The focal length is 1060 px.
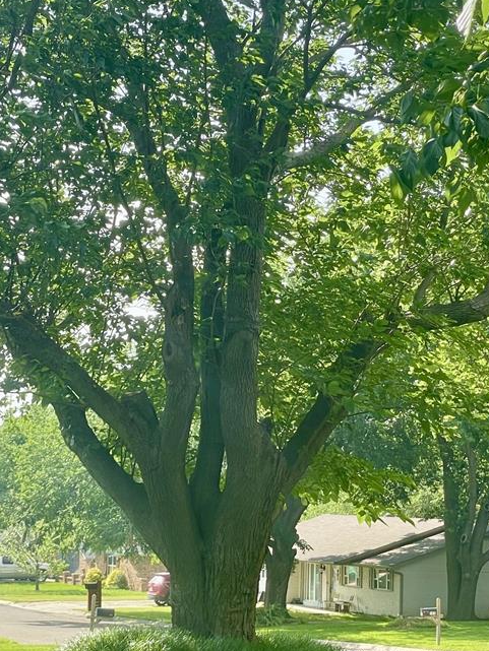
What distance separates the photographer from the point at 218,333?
645 inches

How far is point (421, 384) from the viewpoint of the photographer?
17.8 metres

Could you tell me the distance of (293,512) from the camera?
44.9m

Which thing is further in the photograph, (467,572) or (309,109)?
(467,572)

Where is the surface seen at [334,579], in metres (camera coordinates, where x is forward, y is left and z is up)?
(56.09, -4.79, -13.46)

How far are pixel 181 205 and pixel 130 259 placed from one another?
6.53 feet

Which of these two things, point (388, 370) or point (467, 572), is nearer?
point (388, 370)

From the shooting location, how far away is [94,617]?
94.7 feet

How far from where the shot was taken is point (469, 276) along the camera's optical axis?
56.2 feet

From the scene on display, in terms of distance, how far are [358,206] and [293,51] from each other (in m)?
2.85

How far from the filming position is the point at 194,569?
49.5 ft

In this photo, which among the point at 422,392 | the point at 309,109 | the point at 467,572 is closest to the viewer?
the point at 309,109

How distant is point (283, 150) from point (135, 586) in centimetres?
6011

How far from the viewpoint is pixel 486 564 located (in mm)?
49734

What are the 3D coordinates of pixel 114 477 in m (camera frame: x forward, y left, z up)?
(15.92, 1.95, -2.29)

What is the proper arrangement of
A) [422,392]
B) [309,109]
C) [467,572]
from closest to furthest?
[309,109] < [422,392] < [467,572]

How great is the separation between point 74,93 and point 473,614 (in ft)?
127

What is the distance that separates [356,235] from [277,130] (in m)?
2.88

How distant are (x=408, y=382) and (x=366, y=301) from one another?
2.08m

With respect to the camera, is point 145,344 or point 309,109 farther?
point 145,344

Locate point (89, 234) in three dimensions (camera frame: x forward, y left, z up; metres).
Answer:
(13.56, 1.97, 1.16)

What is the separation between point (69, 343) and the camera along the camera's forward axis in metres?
17.6

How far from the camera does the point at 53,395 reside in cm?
1443
